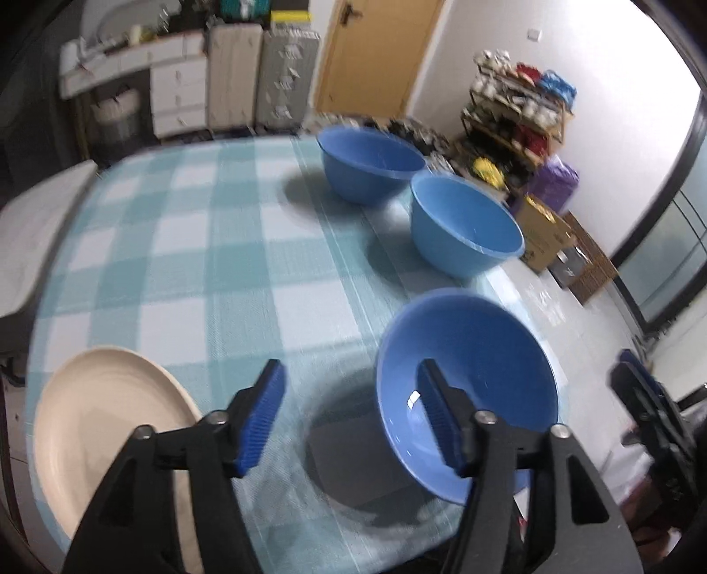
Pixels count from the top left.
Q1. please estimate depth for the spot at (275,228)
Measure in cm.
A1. About 33.5 cm.

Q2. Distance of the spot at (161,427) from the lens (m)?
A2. About 0.157 m.

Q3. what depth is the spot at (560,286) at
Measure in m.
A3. About 1.259 m.

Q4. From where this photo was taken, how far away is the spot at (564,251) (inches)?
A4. About 47.0 in.

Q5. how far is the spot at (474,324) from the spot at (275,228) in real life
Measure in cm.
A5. About 26.1 cm.

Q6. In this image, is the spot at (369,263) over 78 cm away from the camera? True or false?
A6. False.

